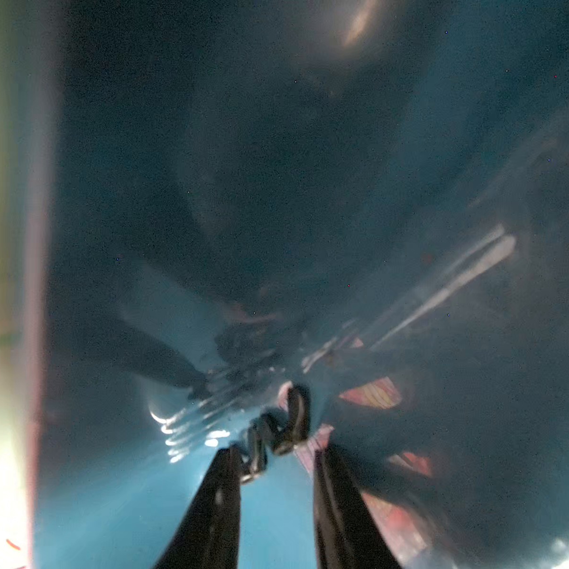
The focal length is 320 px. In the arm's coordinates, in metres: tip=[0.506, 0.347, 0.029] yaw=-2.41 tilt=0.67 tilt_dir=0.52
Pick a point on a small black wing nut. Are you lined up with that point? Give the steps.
Small black wing nut: at (272, 425)
Going straight down, the gripper lands at: (302, 446)
Error right in the image ≈ -0.012 m
Error up in the image ≈ 0.001 m
Image right, in the arm's axes = (cos(yaw), sin(yaw)) = (cos(-2.41), sin(-2.41)) = (-0.744, -0.668)
Image up, in the arm's axes = (-sin(yaw), cos(yaw)) = (0.668, -0.744)
Move = error right × image right + error up × image up = -0.012 × (-0.744, -0.668) + 0.001 × (0.668, -0.744) = (0.010, 0.007) m
Target = tip + move = (0.506, 0.347) + (0.010, 0.007) = (0.516, 0.354) m
Length of the move = √(0.010² + 0.007²) = 0.012 m
Lined up (within 0.02 m)? 0.012 < 0.02, so yes
